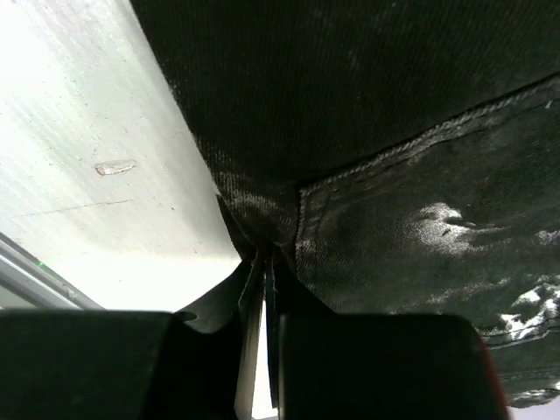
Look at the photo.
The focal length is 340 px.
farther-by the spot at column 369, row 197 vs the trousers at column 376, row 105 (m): 0.026
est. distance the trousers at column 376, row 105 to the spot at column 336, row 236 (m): 0.056
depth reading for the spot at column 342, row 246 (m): 0.140
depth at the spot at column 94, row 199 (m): 0.121
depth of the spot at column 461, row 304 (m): 0.177
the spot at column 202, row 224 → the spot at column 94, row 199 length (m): 0.039
